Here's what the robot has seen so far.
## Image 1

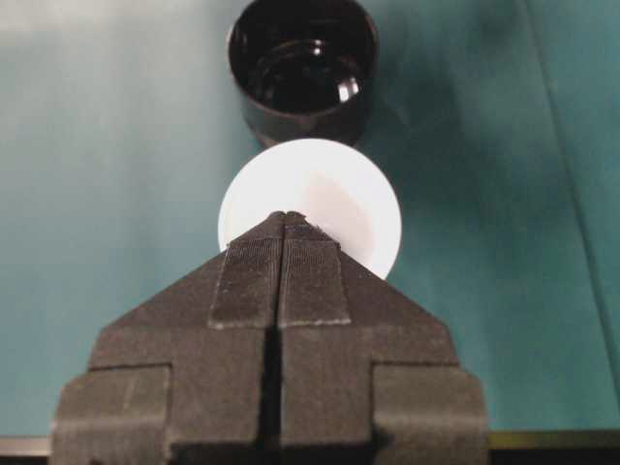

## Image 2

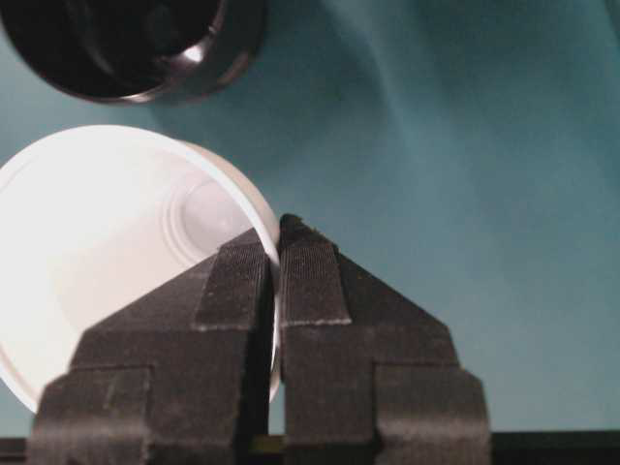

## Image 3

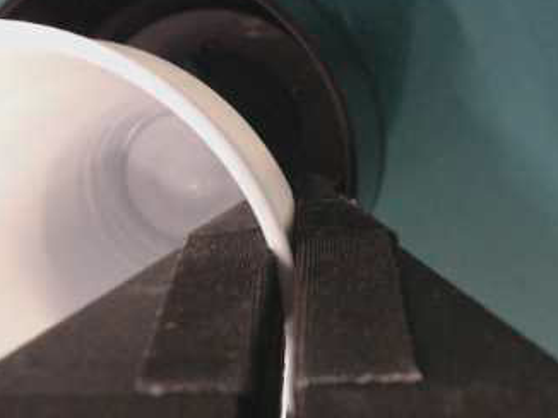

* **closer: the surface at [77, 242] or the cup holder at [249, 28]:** surface at [77, 242]
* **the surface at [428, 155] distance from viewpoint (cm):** 24.6
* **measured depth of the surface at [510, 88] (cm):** 23.9
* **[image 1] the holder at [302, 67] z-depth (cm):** 35.8
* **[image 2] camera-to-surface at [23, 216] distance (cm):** 16.2
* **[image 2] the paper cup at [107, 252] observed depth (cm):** 17.3
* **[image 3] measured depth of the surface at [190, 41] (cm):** 22.5
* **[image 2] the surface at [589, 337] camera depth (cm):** 24.8
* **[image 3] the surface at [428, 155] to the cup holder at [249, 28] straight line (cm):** 5.1
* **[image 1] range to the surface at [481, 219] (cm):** 34.6
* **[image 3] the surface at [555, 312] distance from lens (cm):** 24.5
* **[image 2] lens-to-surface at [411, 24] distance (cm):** 23.3
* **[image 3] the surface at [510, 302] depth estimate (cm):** 24.7
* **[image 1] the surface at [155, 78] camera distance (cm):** 37.5
